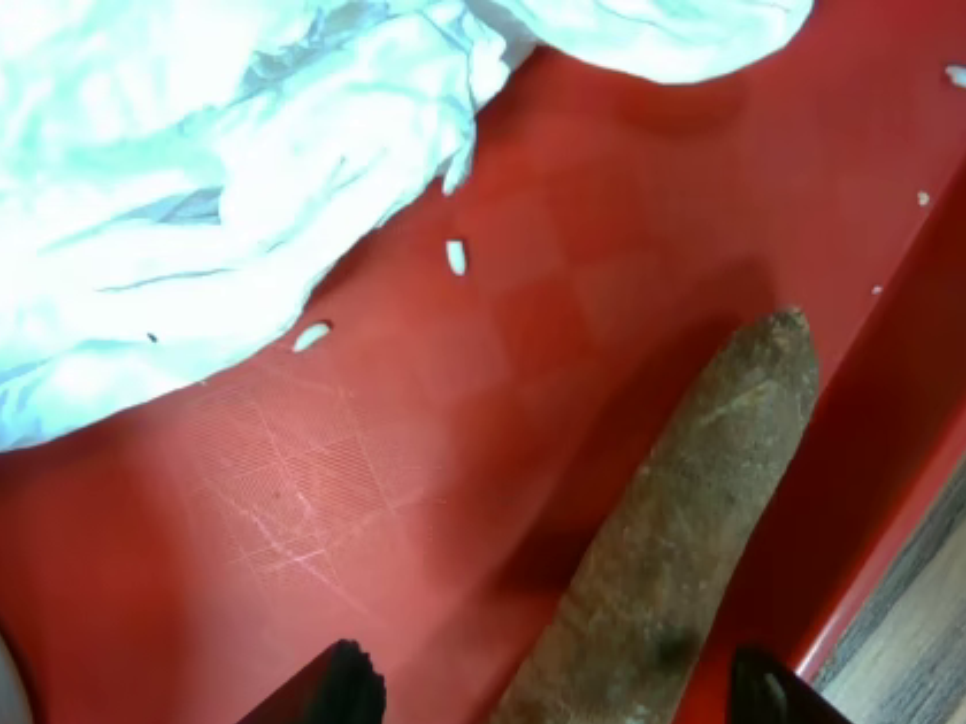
end effector centering move for the red serving tray at (359, 493) (mm): 28 left; 12 up
